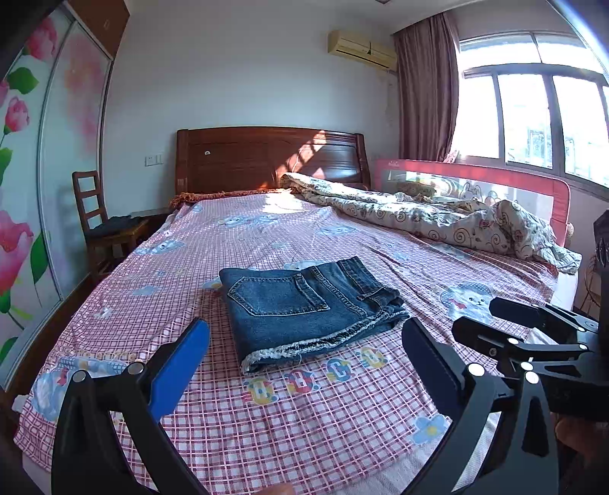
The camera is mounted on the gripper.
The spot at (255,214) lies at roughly 111.6 centimeters from the camera.
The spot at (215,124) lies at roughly 166.3 centimeters from the camera.
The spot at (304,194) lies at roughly 154.4 centimeters from the camera.
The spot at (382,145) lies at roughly 230.0 centimeters from the camera.
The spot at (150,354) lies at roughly 24.4 centimeters from the camera.
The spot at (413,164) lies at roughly 163.1 centimeters from the camera.
